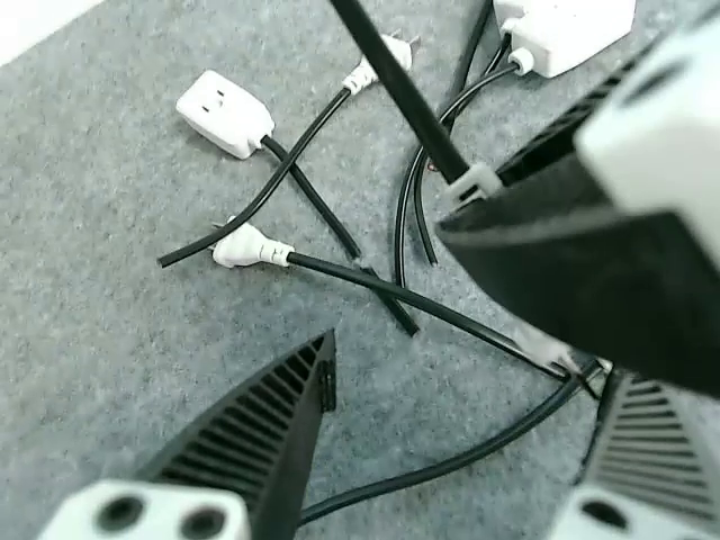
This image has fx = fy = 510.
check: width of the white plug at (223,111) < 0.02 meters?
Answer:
No.
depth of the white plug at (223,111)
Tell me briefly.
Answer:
0.265 meters.
